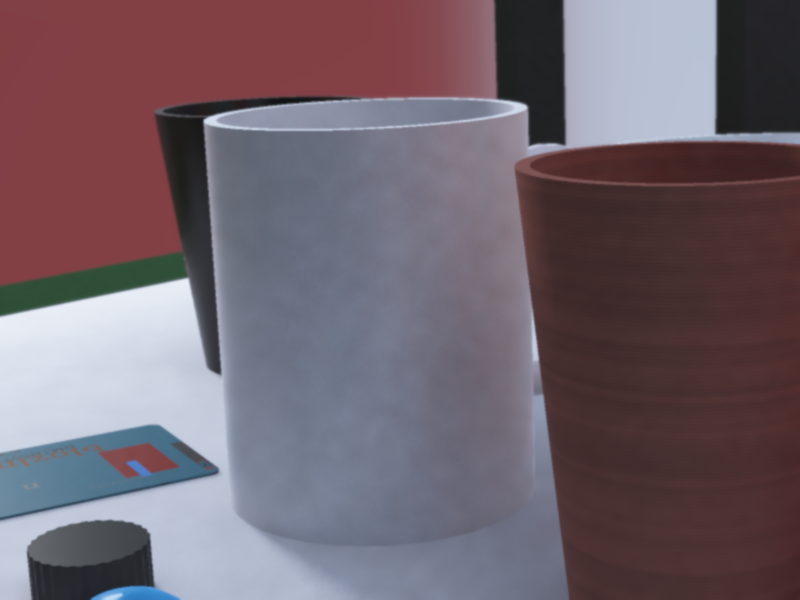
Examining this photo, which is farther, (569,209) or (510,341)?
(510,341)

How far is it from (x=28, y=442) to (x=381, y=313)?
156 millimetres

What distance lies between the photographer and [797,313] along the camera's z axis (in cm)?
25.6

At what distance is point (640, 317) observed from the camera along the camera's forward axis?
0.256 metres

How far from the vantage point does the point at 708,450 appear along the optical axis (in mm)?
261

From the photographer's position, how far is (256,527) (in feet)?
1.180

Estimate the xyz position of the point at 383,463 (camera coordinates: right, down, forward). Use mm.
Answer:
(-4, 39, 340)

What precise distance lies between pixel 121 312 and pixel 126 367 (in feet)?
0.304

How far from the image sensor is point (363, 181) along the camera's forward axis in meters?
0.325

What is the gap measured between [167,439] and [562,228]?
0.204 m

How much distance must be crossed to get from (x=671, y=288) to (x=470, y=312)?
3.67 inches

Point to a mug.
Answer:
(374,316)

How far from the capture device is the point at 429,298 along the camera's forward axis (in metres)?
0.334

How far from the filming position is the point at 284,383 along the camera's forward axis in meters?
0.342

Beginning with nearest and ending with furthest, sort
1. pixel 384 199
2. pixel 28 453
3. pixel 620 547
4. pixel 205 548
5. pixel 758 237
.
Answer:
pixel 758 237 < pixel 620 547 < pixel 384 199 < pixel 205 548 < pixel 28 453

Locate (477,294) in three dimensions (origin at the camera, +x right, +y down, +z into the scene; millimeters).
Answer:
(18, -1, 340)

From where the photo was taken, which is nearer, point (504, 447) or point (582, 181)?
point (582, 181)

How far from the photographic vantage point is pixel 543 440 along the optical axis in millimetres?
418
